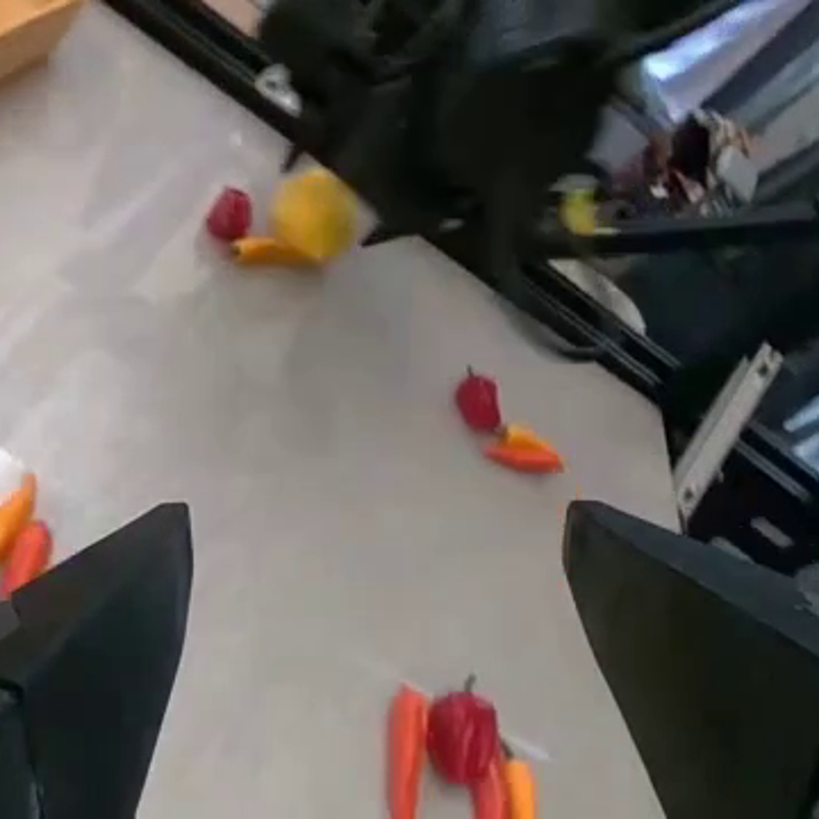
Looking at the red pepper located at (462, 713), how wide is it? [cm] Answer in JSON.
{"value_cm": 3.4}
